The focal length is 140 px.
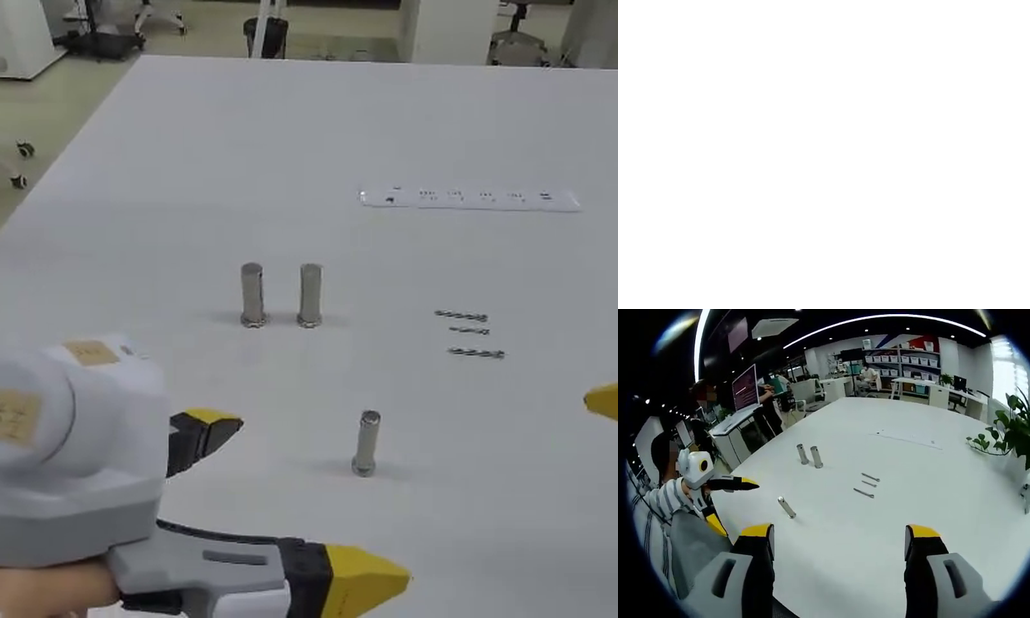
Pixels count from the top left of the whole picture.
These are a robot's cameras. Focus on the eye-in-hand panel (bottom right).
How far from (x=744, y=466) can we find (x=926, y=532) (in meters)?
0.609

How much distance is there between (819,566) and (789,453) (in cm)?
39.8

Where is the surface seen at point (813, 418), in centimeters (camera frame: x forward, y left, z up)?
(75.2, 11.8, 27.5)

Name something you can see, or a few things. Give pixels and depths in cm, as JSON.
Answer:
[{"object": "cotter pins", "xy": [869, 485], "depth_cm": 31.6}]

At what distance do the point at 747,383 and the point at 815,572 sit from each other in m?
0.857

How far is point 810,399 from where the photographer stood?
2.734 metres

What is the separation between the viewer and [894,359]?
334.6 cm

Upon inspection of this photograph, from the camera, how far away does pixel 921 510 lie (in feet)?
0.764

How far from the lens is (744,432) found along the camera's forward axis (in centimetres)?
187.4

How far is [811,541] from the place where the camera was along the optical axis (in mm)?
232

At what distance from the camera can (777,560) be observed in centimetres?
20.4

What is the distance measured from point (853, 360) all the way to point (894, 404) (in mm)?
3132

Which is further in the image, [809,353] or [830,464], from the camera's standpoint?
[809,353]

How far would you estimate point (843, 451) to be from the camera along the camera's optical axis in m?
0.441

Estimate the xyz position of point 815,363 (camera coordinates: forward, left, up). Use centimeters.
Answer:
(465.6, 77.0, 442.2)

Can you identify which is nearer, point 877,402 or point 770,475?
point 770,475

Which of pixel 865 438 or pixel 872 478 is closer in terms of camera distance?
pixel 872 478

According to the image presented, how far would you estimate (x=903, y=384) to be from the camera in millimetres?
3668
